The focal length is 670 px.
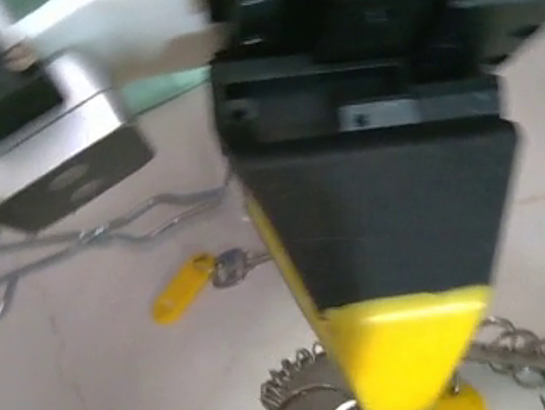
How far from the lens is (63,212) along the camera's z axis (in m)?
0.169

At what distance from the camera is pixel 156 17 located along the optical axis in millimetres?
144

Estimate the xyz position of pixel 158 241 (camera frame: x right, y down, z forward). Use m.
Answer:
(-0.072, 0.023, 0.419)

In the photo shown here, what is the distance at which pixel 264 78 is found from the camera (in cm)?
14.0

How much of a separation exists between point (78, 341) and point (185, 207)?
0.344 ft

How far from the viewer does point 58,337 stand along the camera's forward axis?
15.76 inches

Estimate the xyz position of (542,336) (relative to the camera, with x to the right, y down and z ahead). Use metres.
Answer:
(0.110, 0.054, 0.268)

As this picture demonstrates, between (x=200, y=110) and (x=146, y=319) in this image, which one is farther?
(x=200, y=110)

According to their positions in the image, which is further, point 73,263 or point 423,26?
point 73,263

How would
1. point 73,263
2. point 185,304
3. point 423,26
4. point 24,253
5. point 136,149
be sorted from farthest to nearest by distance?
point 24,253 → point 73,263 → point 185,304 → point 136,149 → point 423,26

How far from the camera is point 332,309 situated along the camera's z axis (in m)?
0.132

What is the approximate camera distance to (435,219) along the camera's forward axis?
13.2 centimetres

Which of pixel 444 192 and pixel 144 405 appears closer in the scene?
pixel 444 192

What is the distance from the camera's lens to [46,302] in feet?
1.403

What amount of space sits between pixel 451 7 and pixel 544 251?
20.7cm

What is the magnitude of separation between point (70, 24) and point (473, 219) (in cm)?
9.2

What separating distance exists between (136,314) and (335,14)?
29.7 centimetres

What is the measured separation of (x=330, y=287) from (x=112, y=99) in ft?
0.204

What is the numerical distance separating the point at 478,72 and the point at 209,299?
0.251 metres

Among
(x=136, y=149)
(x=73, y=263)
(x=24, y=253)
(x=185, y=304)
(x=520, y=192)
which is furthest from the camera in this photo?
(x=24, y=253)

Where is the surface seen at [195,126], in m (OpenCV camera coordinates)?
(-0.056, -0.057, 0.484)

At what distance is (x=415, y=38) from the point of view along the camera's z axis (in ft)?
0.432

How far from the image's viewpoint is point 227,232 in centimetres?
39.5
